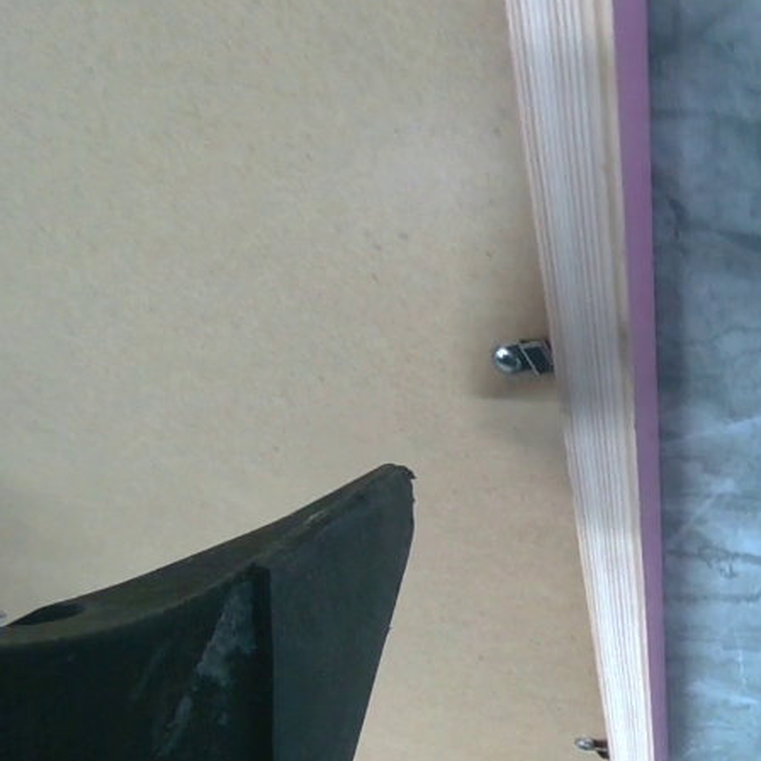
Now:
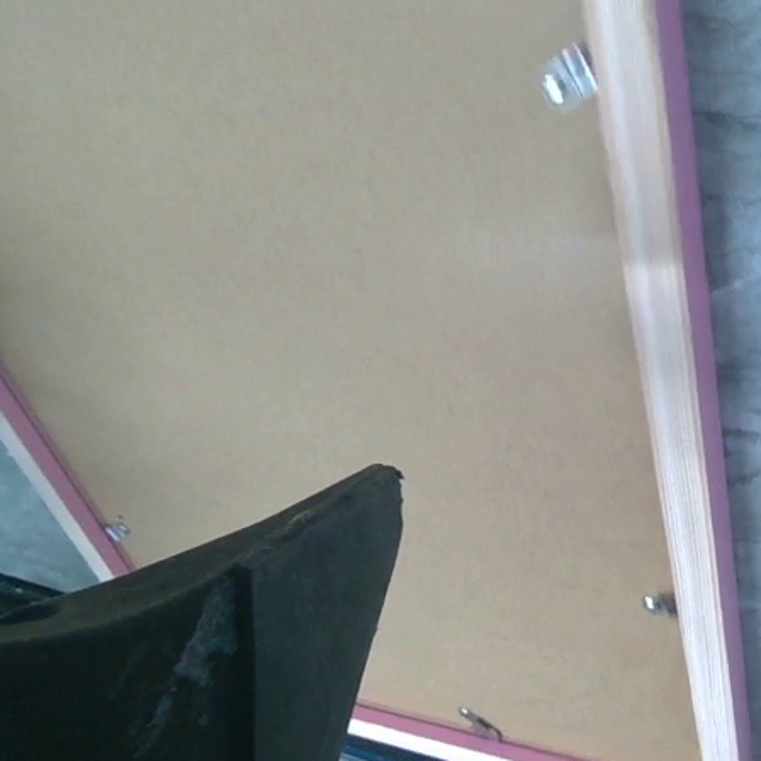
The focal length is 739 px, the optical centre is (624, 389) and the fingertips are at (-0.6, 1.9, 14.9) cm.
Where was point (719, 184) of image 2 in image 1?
[749, 313]
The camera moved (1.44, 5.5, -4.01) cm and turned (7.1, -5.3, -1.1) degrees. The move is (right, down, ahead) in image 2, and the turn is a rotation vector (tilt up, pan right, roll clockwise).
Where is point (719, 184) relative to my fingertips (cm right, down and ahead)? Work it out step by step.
Same point in image 1: (749, 313)
Lens distortion: small
Corrected for the turn = (749, 313) rotated by (-7.1, 5.3, 1.1) degrees = (821, 407)
Disparity in y = 407 − 184 = 223 px
Pixels from centre = 407 − 389 = 18 px
Depth = (focal length × move down − pixels from centre × move ahead) / disparity = (739 × 5.5 − 18 × (-4.01)) / 223 = (4064.5 − (-72.18)) / 223 = 4136.68 / 223 = 18.6 cm
Right of the camera = (x − centre x) × depth / focal length = (719 − 624) × 18.6 / 739 = 2.4 cm
Down from the camera = (y − centre y) × depth / focal length = (184 − 389) × 18.6 / 739 = -5.2 cm
Offset = (right, down, depth) − fingertips = (2.4, -5.2, 18.6) − (-0.6, 1.9, 14.9) = (3.0, -7.1, 3.7) cm
If I closed now, would that point be between the fingertips? no
